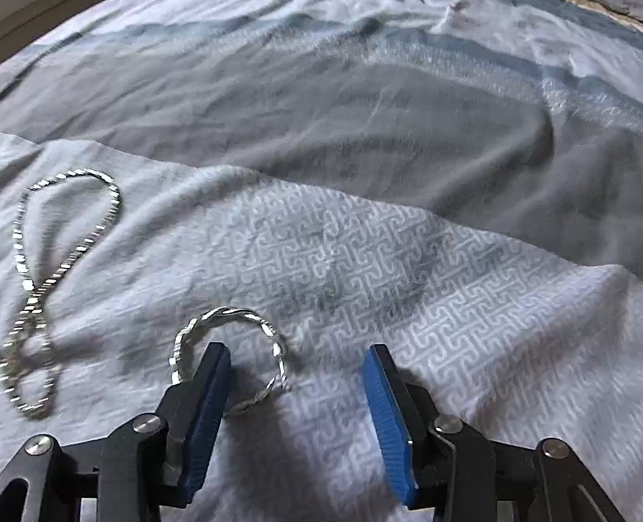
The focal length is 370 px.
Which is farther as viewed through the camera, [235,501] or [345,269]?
[345,269]

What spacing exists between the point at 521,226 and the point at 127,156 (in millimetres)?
214

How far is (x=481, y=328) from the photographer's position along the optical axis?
0.123m

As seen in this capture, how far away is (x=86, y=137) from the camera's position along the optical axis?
21.7 centimetres

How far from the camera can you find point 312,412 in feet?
0.356

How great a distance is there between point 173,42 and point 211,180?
268mm

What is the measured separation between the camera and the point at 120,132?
213mm

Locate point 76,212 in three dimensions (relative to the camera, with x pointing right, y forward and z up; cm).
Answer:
(-13.0, 16.8, 2.6)

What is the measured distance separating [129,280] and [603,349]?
0.636ft

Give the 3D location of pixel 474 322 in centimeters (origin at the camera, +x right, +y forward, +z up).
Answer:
(5.5, 12.5, -2.2)

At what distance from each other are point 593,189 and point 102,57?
479mm

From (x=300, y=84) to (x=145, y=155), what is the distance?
0.112 metres

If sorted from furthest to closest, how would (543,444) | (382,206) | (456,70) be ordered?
(456,70) > (382,206) > (543,444)

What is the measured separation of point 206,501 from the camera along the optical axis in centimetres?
9.0

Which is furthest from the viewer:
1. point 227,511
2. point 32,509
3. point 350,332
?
point 350,332

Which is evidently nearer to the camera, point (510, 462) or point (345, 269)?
point (510, 462)

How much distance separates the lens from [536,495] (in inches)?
2.28

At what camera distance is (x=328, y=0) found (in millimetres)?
387

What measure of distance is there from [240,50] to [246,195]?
0.197 m

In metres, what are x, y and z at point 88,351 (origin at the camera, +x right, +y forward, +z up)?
(-0.089, 0.121, -0.035)

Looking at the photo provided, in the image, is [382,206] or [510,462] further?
[382,206]

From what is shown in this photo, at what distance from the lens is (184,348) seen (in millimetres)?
122

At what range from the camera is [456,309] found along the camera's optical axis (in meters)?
0.129
